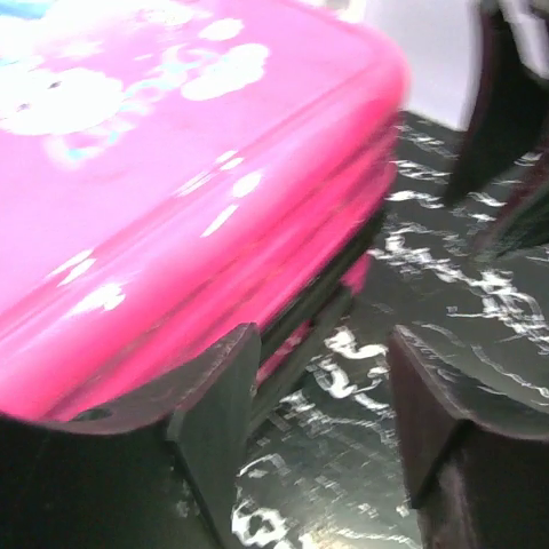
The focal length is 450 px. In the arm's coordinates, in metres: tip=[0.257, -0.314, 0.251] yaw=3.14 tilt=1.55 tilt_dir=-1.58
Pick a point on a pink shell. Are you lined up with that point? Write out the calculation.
Pink shell: pixel (130, 196)
Going straight down, the gripper lands at: (292, 503)
Error right in the image ≈ -0.079 m
Error up in the image ≈ 0.062 m
Image right, in the arm's axes = (cos(yaw), sin(yaw)) = (cos(3.14), sin(3.14)) = (-1.000, 0.002)
Image up, in the arm's axes = (-sin(yaw), cos(yaw)) = (-0.002, -1.000)
Move = error right × image right + error up × image up = -0.079 × (-1.000, 0.002) + 0.062 × (-0.002, -1.000) = (0.079, -0.062) m
Goal = tip + move = (0.257, -0.314) + (0.079, -0.062) = (0.336, -0.376) m
Distance to move = √(0.079² + (-0.062)²) = 0.100 m
Lined up (within 0.02 m)? 0.100 ≥ 0.02, so no
